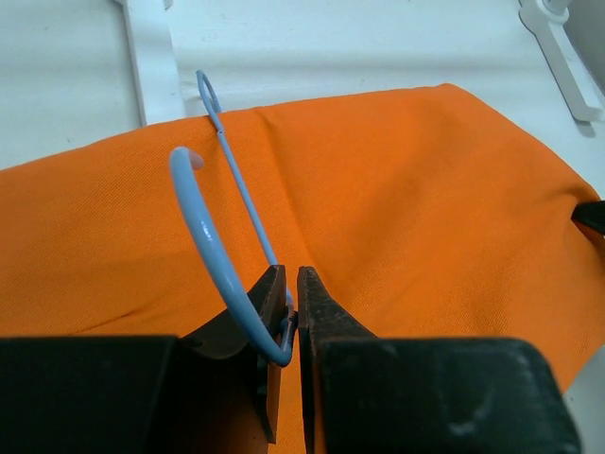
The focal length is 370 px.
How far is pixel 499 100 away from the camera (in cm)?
42.7

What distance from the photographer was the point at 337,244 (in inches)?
9.98

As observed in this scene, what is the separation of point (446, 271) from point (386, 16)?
0.32m

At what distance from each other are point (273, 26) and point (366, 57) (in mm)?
99

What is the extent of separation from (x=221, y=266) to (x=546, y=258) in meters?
0.28

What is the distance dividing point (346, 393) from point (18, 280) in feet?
0.72

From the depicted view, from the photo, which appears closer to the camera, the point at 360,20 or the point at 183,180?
the point at 183,180

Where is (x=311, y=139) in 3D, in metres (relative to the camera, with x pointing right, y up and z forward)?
(0.005, 0.069, 0.276)

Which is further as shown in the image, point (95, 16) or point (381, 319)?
point (95, 16)

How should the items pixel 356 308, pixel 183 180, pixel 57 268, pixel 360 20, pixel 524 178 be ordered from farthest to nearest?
pixel 360 20, pixel 524 178, pixel 356 308, pixel 57 268, pixel 183 180

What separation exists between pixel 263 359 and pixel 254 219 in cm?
17.4

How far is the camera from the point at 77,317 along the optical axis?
0.20 meters

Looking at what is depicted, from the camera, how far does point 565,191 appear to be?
0.29 meters

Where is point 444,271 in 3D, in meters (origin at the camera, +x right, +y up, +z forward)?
(0.098, -0.028, 0.258)

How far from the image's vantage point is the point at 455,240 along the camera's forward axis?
0.27 metres

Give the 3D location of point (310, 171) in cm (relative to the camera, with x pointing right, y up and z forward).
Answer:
(0.4, 4.4, 26.8)

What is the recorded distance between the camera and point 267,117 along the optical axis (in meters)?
0.27

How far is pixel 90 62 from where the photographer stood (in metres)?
0.28

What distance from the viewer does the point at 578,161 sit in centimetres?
43.2

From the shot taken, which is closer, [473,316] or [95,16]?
[473,316]

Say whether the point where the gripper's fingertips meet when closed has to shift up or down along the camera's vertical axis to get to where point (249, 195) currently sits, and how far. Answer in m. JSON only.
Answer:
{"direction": "up", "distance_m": 0.041}

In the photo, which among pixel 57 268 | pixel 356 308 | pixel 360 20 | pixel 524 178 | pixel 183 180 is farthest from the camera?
pixel 360 20

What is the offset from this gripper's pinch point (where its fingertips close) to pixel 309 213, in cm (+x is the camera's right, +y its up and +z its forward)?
(0.9, 3.0, 10.9)

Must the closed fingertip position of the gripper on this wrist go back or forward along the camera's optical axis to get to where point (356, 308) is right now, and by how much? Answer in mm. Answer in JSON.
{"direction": "forward", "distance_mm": 83}

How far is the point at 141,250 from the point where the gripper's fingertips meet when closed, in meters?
0.11

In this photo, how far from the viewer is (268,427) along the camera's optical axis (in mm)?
85

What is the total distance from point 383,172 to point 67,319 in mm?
229
